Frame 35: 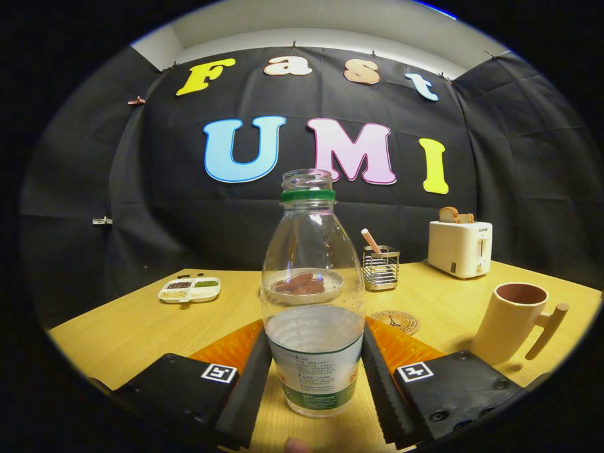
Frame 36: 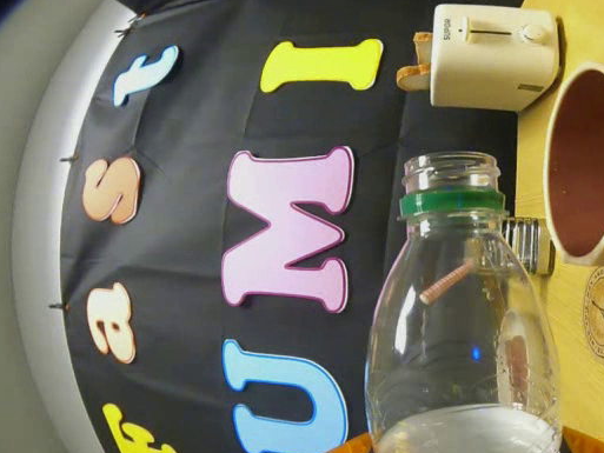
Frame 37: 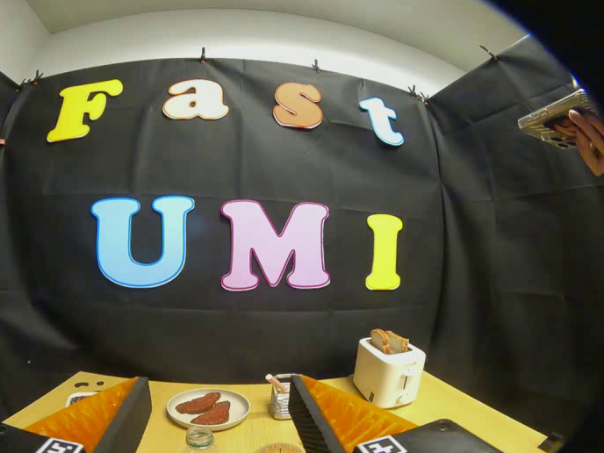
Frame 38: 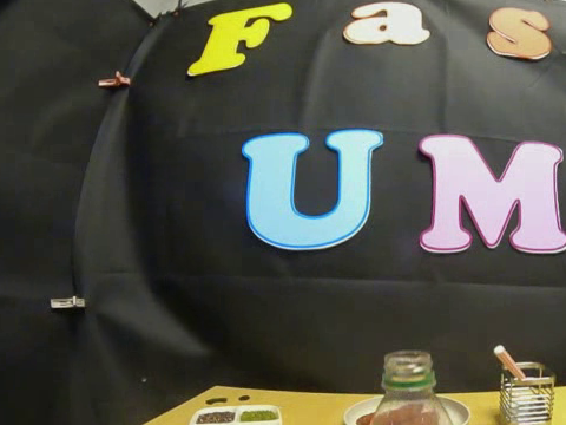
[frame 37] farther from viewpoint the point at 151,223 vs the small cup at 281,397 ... the point at 151,223
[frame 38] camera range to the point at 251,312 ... 82.2 centimeters
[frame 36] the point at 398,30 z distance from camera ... 80.0 centimeters
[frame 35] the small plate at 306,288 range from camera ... 9.5 centimeters
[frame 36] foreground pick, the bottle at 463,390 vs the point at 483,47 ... the bottle at 463,390
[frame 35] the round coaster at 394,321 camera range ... 25.9 centimeters
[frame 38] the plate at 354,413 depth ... 54.6 centimeters
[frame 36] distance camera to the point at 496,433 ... 7.8 centimeters
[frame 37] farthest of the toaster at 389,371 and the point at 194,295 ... the point at 194,295
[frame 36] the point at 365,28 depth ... 82.9 centimeters
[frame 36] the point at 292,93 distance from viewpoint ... 85.0 centimeters
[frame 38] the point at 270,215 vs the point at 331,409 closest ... the point at 331,409
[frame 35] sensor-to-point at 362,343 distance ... 10.7 centimeters
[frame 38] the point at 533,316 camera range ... 65.6 centimeters
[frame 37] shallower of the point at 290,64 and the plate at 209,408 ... the plate at 209,408
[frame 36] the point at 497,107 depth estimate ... 49.5 centimeters
